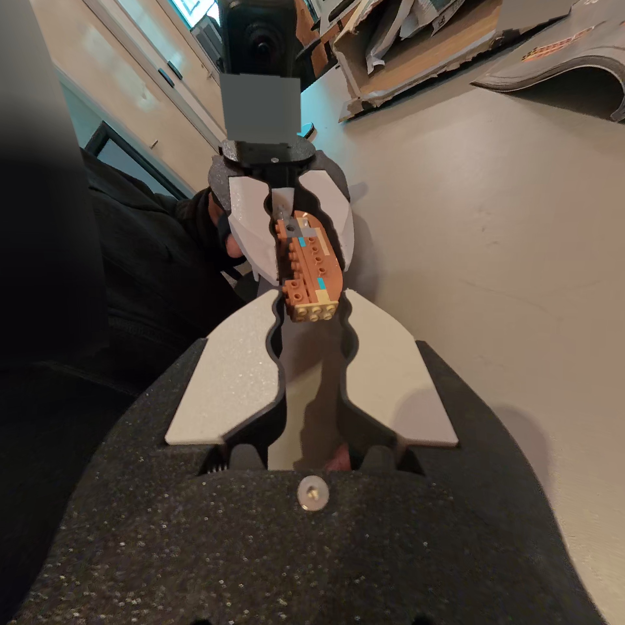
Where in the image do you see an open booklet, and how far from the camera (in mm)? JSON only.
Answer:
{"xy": [558, 67], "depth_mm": 186}

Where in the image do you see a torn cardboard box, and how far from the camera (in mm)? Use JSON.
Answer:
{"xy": [389, 67], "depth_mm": 415}

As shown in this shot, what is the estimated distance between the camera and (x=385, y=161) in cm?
29.6

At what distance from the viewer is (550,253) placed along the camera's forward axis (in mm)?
154

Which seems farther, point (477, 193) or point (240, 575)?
point (477, 193)

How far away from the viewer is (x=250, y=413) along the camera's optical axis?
0.07 m

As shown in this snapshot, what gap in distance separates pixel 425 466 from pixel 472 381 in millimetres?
107

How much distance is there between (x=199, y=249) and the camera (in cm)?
33.7

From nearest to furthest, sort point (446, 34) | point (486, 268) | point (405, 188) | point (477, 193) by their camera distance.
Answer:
point (486, 268) < point (477, 193) < point (405, 188) < point (446, 34)

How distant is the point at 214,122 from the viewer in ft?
9.58

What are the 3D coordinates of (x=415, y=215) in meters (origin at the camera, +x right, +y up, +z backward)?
(0.091, 0.085, -0.230)

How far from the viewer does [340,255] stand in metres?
0.16

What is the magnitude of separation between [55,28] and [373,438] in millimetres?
3278

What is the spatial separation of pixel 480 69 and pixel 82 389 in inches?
18.01

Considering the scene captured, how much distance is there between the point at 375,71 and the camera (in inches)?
17.20

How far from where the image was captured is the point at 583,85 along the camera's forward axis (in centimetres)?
19.8

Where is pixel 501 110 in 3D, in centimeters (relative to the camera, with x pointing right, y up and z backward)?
(16.8, 18.0, -23.4)

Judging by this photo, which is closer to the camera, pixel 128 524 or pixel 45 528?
pixel 128 524

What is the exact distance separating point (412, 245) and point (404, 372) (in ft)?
0.53
